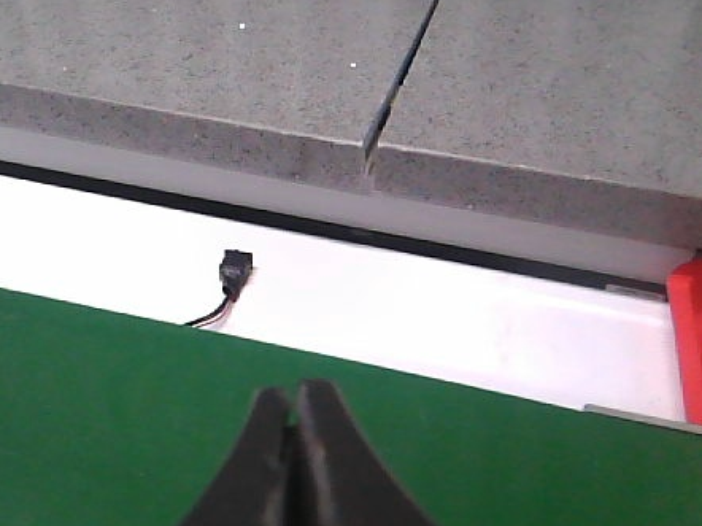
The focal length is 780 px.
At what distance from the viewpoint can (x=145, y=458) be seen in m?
0.36

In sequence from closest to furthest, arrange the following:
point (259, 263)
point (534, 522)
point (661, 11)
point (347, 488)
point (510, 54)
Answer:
point (347, 488) → point (534, 522) → point (259, 263) → point (510, 54) → point (661, 11)

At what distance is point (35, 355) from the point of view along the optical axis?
15.93 inches

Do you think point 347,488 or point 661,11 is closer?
point 347,488

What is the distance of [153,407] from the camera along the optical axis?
38.4 centimetres

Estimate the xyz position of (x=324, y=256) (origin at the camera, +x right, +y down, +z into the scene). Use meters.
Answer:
(-0.019, -0.005, 0.580)

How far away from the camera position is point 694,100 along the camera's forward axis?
23.12 inches

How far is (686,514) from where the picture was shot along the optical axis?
0.36 m

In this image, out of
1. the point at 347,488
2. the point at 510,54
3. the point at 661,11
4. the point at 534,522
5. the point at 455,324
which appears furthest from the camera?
the point at 661,11

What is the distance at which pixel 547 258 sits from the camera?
1.878ft

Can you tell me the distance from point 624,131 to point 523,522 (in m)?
0.30

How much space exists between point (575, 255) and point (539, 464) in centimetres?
22.3

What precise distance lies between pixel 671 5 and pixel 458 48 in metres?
0.22

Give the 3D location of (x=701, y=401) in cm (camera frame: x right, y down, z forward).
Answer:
(19.3, 7.6, 45.7)

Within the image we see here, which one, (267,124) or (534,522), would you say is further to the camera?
(267,124)

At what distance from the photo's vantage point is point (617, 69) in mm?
620

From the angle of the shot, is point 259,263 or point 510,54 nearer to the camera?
point 259,263

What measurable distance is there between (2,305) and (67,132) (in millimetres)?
195

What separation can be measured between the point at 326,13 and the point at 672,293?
361 mm

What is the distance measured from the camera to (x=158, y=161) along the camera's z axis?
1.939ft

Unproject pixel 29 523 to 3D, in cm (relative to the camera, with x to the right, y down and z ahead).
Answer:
(-13.9, 11.2, 33.4)

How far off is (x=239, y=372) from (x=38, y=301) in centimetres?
12.8

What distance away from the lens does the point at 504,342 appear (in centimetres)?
52.5
